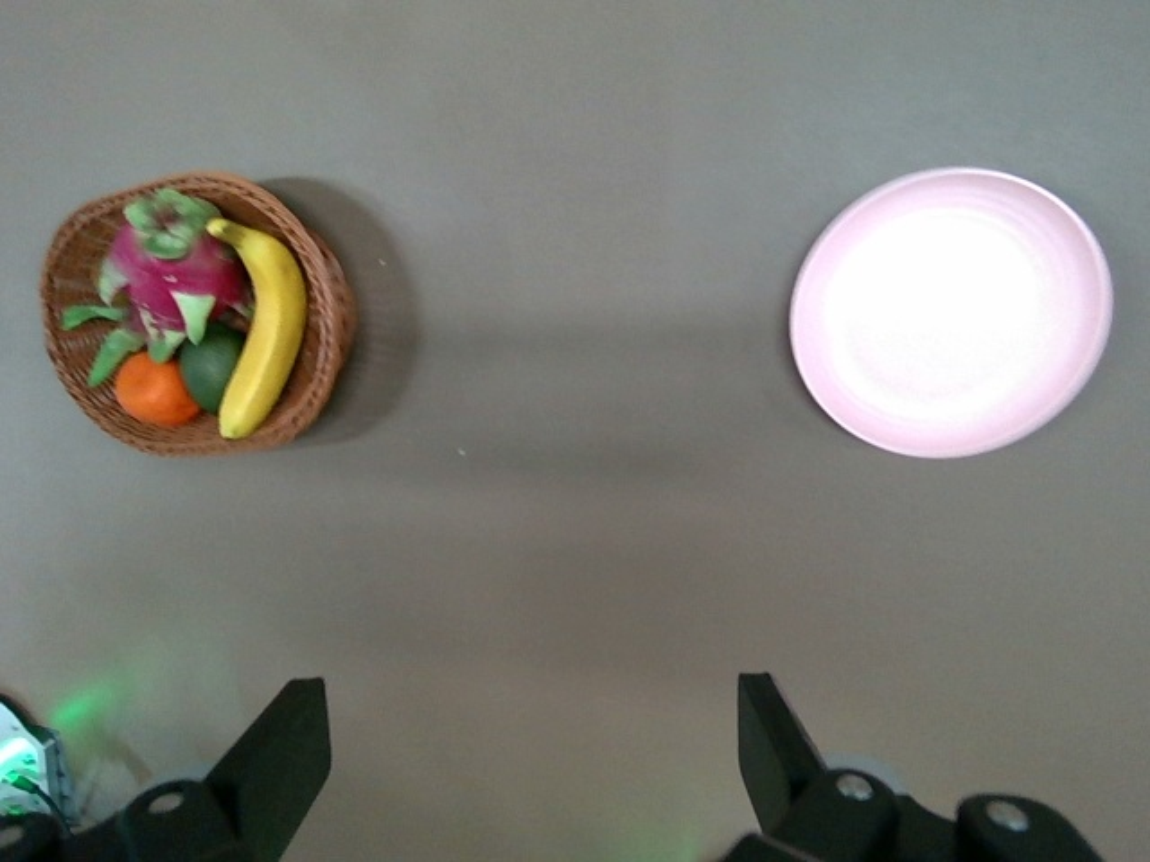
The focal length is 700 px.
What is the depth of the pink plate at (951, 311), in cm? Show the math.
Actual size ≈ 19.6 cm
Edges: (951, 169), (951, 457)
Apparent size = 457 - 169 = 288 px
Distance = focal length * actual size / apparent size = 700 * 19.6 / 288 = 47.6 cm
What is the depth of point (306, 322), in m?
0.628
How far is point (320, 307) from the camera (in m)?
0.572
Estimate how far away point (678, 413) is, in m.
0.572
